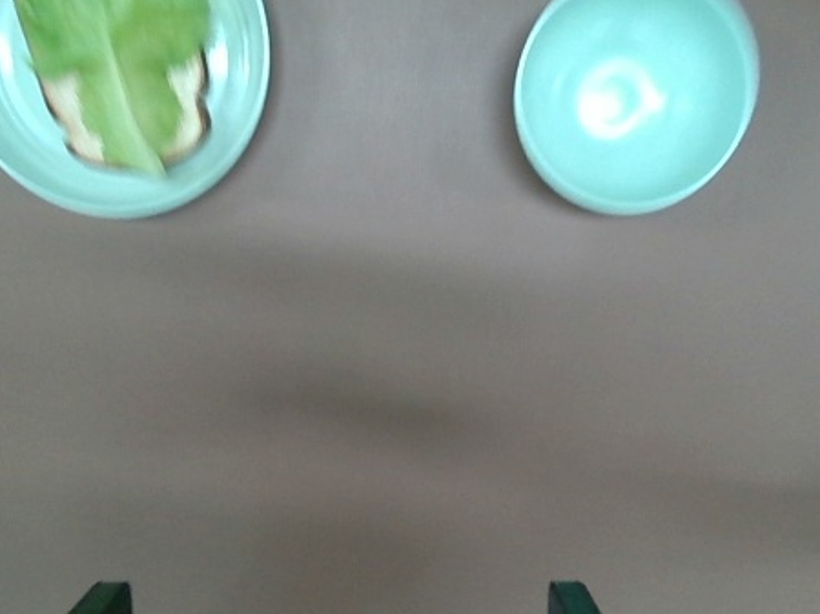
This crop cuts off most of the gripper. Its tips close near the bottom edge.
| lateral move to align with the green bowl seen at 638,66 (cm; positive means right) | 16.7 |
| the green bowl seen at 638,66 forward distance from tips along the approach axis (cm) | 29.2 |
